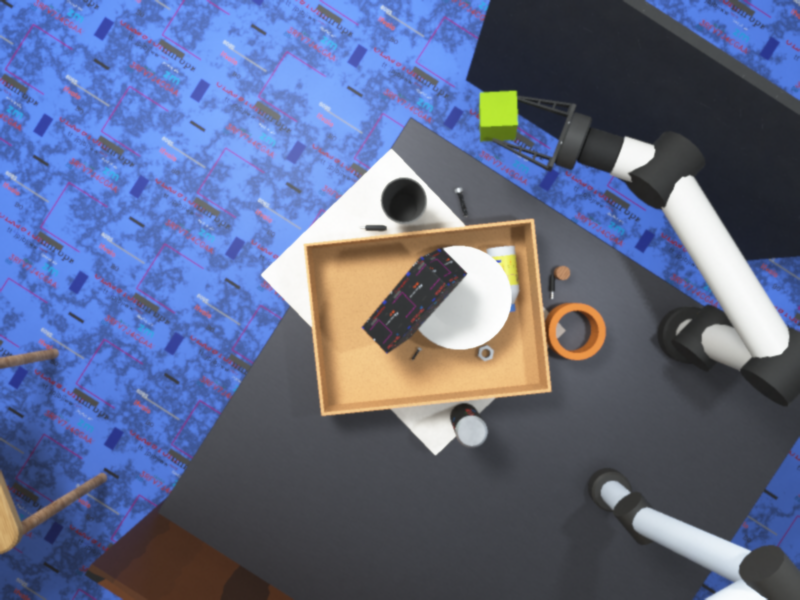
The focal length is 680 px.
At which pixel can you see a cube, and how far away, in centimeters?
[498,116], 102.4 centimeters

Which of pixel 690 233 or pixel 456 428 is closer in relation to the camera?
pixel 690 233

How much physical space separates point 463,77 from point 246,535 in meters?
1.334

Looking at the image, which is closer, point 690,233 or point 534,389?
point 690,233

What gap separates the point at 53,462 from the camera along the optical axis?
1940 millimetres

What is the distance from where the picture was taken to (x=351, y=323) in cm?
124.8

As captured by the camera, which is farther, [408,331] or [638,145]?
[408,331]

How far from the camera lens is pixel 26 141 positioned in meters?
1.925

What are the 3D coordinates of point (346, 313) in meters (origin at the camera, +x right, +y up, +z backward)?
(-0.098, -0.025, -1.248)

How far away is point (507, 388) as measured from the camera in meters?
1.228

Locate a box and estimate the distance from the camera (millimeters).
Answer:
(414, 299), 1075 millimeters

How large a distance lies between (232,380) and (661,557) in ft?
3.939

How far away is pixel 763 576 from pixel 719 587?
4.607 feet

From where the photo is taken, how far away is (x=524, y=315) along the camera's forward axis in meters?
1.247

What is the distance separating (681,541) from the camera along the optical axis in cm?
92.2

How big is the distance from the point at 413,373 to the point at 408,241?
242mm

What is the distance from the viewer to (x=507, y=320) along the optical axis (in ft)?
4.091

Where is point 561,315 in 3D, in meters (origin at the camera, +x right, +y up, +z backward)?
(0.285, -0.027, -1.201)

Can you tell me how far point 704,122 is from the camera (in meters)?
1.326
